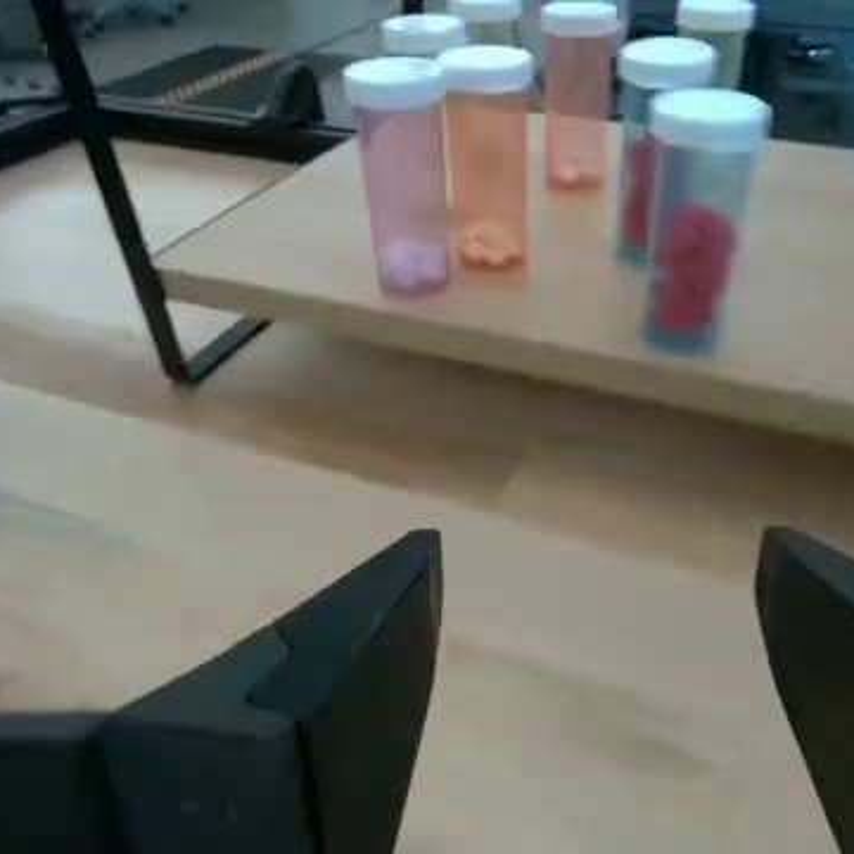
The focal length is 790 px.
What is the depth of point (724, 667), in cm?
19.6
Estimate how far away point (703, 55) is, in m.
0.23
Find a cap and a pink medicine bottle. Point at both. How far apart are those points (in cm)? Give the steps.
Cap: pixel (715, 119), depth ≈ 18.7 cm
Pink medicine bottle: pixel (392, 86), depth ≈ 20.6 cm
Gap across the image ≈ 8.2 cm
Depth gap = 20.6 - 18.7 = 1.9 cm
Total distance = √(gap across the image² + depth gap²) = √(8.2² + 1.9²) = 8.4 cm
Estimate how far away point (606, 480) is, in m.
0.25
